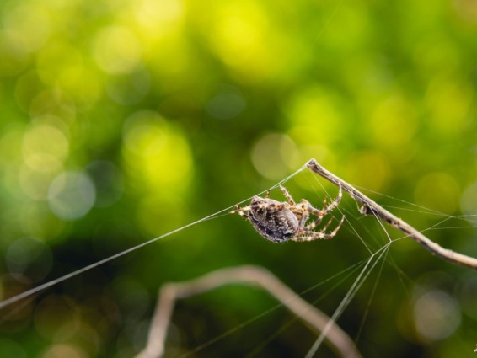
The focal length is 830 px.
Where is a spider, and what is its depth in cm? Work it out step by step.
Location: (288, 218)
Edges: (230, 211), (343, 221)
Apparent size = √((343 - 230)² + (221 - 211)²) = 113 px
True size ≈ 2.9 cm
Depth = focal length × true size / apparent size = 830 × 2.9 / 113 = 21.3 cm
